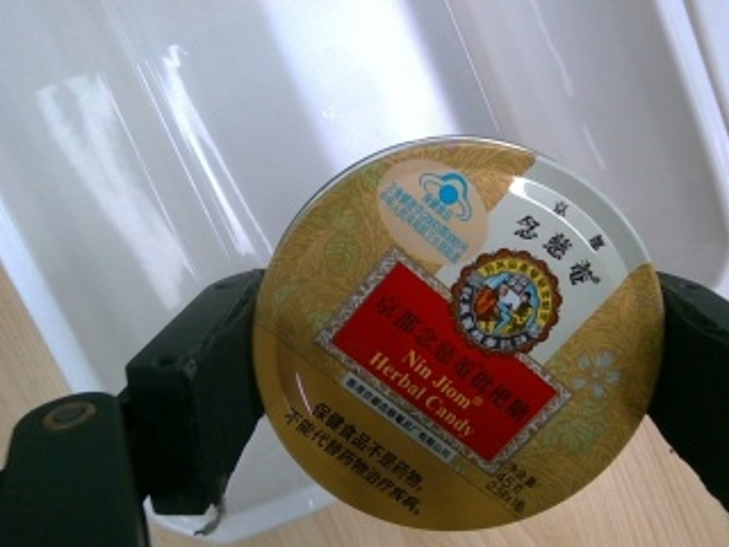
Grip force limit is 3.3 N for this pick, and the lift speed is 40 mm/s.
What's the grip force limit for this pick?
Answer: 3.3 N
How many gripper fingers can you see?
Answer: Two gripper fingers.
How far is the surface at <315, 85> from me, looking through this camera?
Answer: approx. 24.1 cm
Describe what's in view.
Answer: A black gripper is holding a round gold Nin Jiom Herbal Candy tin above a white tray on a wood-coloured surface.
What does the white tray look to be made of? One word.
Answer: Plastic
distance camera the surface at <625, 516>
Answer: approx. 26.3 cm
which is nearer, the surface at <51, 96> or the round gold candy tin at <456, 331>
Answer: the round gold candy tin at <456, 331>
